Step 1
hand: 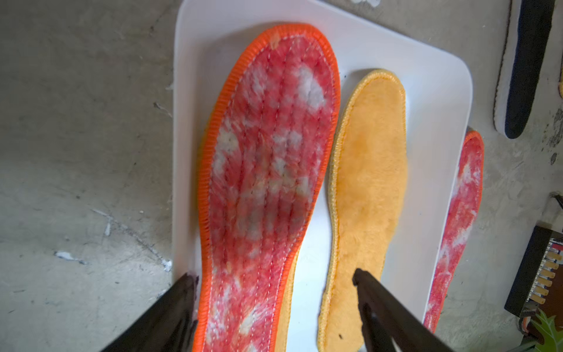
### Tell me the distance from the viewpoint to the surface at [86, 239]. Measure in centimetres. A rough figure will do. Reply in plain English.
Looks like 11 centimetres.

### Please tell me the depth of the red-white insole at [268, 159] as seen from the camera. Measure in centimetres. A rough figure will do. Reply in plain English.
It's 11 centimetres away.

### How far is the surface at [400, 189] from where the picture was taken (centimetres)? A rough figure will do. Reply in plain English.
Its depth is about 17 centimetres.

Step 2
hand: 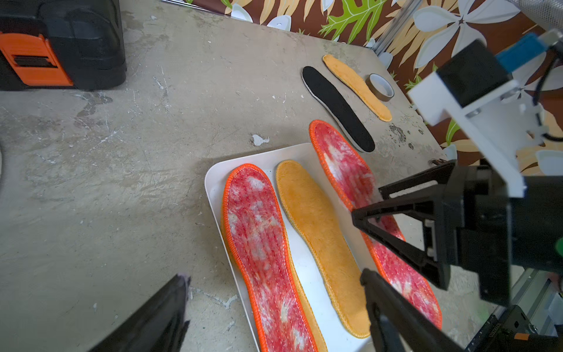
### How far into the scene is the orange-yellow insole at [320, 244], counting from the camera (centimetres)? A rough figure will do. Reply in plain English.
27 centimetres or so.

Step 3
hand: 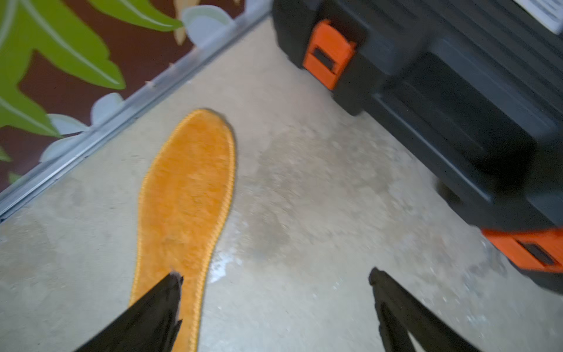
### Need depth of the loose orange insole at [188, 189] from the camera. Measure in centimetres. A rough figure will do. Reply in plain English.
18 centimetres or so.

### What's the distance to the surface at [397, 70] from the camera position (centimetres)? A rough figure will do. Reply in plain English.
Roughly 15 centimetres from the viewpoint.

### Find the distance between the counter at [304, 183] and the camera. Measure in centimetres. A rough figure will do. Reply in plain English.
The camera is 20 centimetres from the counter at [304, 183].

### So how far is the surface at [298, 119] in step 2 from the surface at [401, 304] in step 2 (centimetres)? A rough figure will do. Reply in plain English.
I get 35 centimetres.

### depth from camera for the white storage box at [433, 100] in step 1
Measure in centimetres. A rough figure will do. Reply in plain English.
The white storage box at [433, 100] in step 1 sits about 15 centimetres away.

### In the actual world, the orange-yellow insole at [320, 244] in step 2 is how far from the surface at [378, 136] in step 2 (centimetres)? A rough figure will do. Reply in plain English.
About 32 centimetres.

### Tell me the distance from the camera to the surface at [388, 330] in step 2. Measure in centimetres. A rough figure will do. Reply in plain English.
Around 8 centimetres.

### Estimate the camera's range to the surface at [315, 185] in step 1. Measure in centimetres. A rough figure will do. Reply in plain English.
It's 12 centimetres away.

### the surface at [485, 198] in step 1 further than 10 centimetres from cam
Yes.

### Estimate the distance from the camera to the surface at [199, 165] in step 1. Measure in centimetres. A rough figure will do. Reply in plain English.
I'd say 10 centimetres.

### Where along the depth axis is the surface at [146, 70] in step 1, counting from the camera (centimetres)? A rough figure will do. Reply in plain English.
I'd say 10 centimetres.

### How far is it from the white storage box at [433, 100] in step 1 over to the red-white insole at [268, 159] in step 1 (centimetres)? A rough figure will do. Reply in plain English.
~14 centimetres

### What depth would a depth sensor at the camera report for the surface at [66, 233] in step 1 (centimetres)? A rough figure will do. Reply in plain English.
Roughly 10 centimetres.

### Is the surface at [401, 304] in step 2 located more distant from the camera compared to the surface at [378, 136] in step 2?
No.

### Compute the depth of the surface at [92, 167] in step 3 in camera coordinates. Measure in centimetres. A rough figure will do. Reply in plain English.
18 centimetres.

